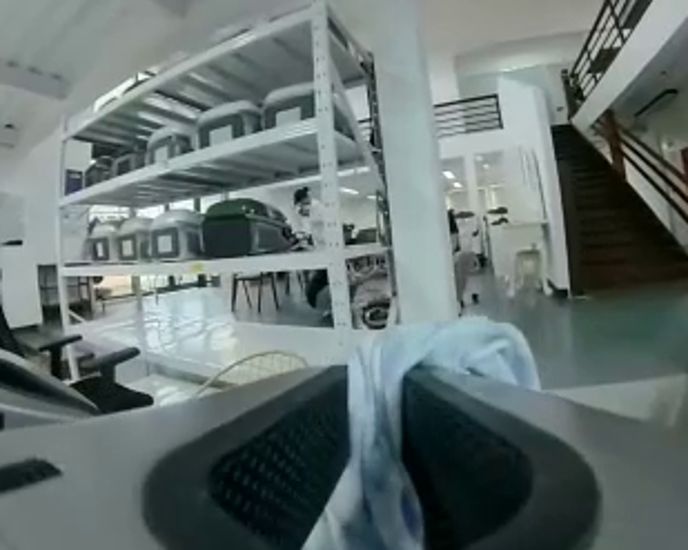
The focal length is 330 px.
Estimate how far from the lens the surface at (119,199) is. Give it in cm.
Somewhere near 187.0cm.
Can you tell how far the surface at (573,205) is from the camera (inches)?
It's 103.1in away.
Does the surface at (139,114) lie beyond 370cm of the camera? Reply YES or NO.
NO.
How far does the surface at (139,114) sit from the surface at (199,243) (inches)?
Straight line: 35.3in.
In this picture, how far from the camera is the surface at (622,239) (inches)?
Roughly 118.3in.
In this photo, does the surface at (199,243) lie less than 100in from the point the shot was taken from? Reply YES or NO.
YES.
